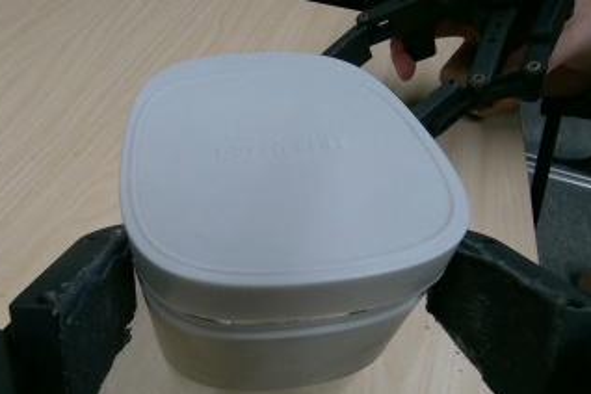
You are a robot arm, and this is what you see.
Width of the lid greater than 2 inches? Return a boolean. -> True
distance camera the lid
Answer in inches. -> Approximately 3 inches
